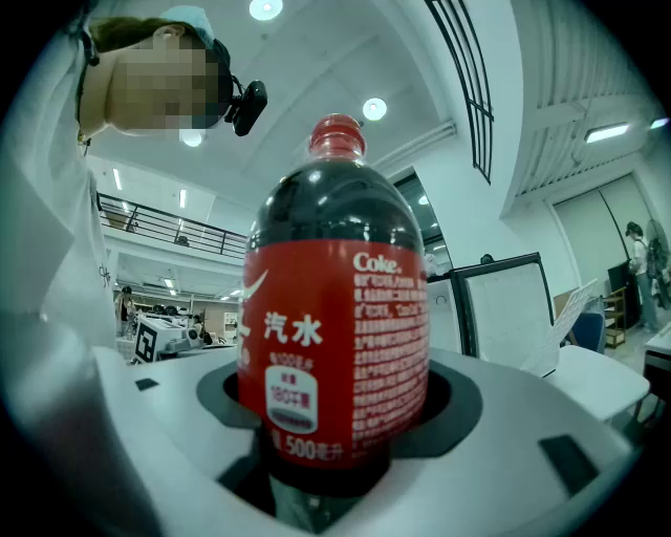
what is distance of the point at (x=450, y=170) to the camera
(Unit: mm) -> Around 2783mm.
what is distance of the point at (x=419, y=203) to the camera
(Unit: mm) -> Around 3595mm.
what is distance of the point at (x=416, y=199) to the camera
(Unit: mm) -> Around 3659mm.
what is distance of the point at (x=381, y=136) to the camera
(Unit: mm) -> Around 3353mm.
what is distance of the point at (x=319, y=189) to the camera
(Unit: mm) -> Around 62mm.
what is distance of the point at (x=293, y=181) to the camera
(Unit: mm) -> Around 67mm.
